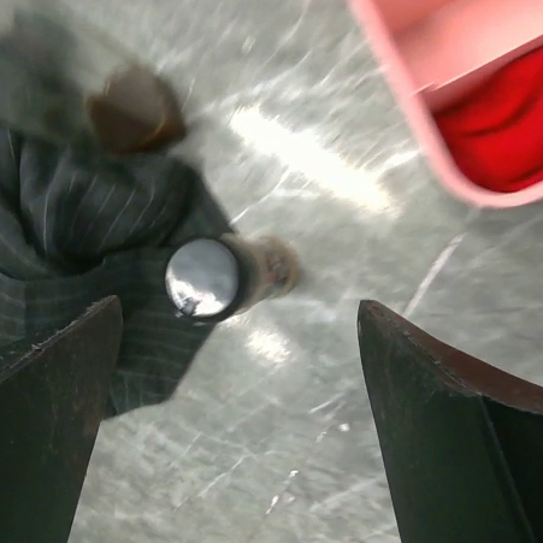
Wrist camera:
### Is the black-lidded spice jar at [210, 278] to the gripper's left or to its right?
left

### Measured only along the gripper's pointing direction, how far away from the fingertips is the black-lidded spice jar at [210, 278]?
0.043 meters

